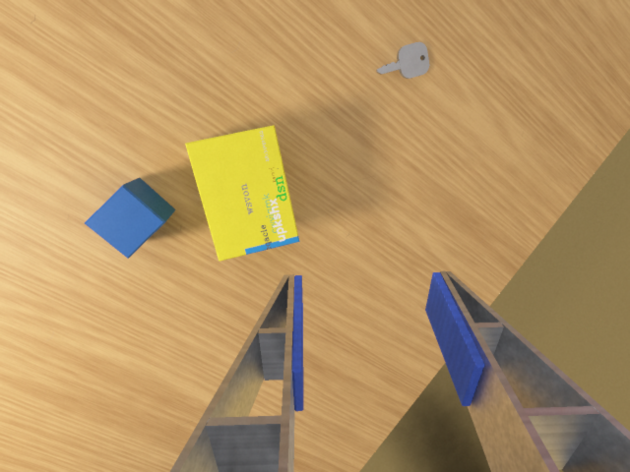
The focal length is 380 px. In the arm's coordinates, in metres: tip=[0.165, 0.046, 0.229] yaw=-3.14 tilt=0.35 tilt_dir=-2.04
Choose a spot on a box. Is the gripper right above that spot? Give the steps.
Box: pixel (244, 192)
Spot straight below the gripper: (287, 193)
Error right in the image ≈ -0.034 m
Error up in the image ≈ 0.011 m
Image right, in the arm's axes = (cos(yaw), sin(yaw)) = (cos(-3.14), sin(-3.14)) = (-1.000, -0.002)
Image up, in the arm's axes = (-sin(yaw), cos(yaw)) = (0.002, -1.000)
Move = error right × image right + error up × image up = -0.034 × (-1.000, -0.002) + 0.011 × (0.002, -1.000) = (0.034, -0.011) m
New position = tip + move = (0.165, 0.046) + (0.034, -0.011) = (0.199, 0.035) m
Distance to move = √(0.034² + (-0.011)²) = 0.036 m
Lined up (within 0.02 m)? 0.036 ≥ 0.02, so no
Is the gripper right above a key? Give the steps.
Key: pixel (409, 61)
Spot straight below the gripper: (287, 193)
Error right in the image ≈ 0.098 m
Error up in the image ≈ 0.101 m
Image right, in the arm's axes = (cos(yaw), sin(yaw)) = (cos(-3.14), sin(-3.14)) = (-1.000, -0.002)
Image up, in the arm's axes = (-sin(yaw), cos(yaw)) = (0.002, -1.000)
Move = error right × image right + error up × image up = 0.098 × (-1.000, -0.002) + 0.101 × (0.002, -1.000) = (-0.098, -0.101) m
New position = tip + move = (0.165, 0.046) + (-0.098, -0.101) = (0.067, -0.055) m
Distance to move = √((-0.098)² + (-0.101)²) = 0.141 m
Lined up (within 0.02 m)? 0.141 ≥ 0.02, so no
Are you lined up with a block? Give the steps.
Block: pixel (130, 216)
Spot straight below the gripper: (287, 193)
Error right in the image ≈ -0.108 m
Error up in the image ≈ -0.004 m
Image right, in the arm's axes = (cos(yaw), sin(yaw)) = (cos(-3.14), sin(-3.14)) = (-1.000, -0.002)
Image up, in the arm's axes = (-sin(yaw), cos(yaw)) = (0.002, -1.000)
Move = error right × image right + error up × image up = -0.108 × (-1.000, -0.002) + (-0.004) × (0.002, -1.000) = (0.108, 0.004) m
New position = tip + move = (0.165, 0.046) + (0.108, 0.004) = (0.273, 0.050) m
Distance to move = √(0.108² + 0.004²) = 0.108 m
Lined up (within 0.02 m)? 0.108 ≥ 0.02, so no
